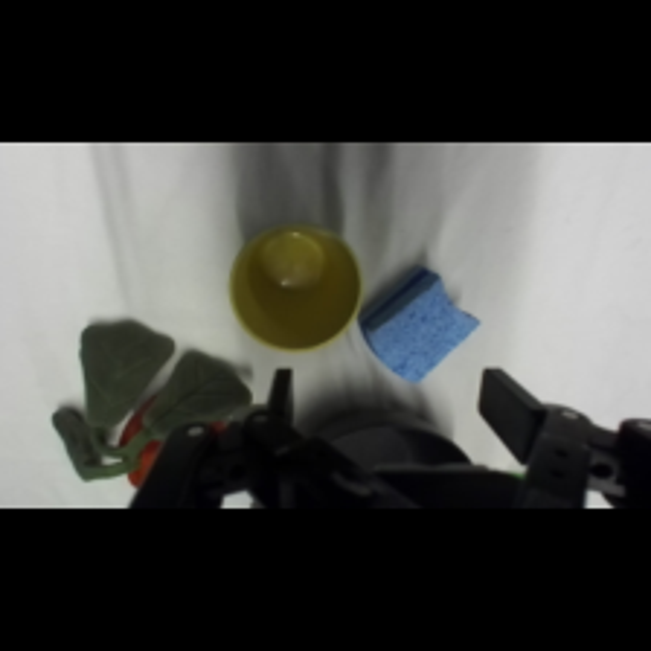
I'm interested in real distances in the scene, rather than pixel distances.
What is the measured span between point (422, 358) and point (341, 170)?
6.19 inches

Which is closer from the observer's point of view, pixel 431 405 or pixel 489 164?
pixel 489 164

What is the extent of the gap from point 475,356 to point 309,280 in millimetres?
171

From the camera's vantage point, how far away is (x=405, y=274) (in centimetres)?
29.4

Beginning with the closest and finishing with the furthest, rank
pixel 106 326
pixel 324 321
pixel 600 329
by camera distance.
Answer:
pixel 324 321, pixel 106 326, pixel 600 329

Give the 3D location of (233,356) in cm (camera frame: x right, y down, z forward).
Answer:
(-8.0, 2.3, 30.3)

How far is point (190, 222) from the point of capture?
0.864 feet

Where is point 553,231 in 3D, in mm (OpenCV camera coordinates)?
(191, -84, 296)

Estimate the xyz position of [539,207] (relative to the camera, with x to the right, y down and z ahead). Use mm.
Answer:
(174, -100, 288)

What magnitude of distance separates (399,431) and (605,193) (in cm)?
26.8

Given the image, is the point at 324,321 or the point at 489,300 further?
the point at 489,300

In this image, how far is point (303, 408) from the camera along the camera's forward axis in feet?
1.073

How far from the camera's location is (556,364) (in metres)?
0.342

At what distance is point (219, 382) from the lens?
276 millimetres

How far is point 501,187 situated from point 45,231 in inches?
13.64

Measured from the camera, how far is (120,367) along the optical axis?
0.269 metres

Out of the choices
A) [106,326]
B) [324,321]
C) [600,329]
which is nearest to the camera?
[324,321]

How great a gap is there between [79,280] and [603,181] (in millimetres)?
423

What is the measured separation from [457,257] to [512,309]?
0.247 feet

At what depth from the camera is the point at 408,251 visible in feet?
0.946

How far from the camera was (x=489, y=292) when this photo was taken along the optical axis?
0.308 meters

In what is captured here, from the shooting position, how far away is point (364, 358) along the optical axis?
1.040ft
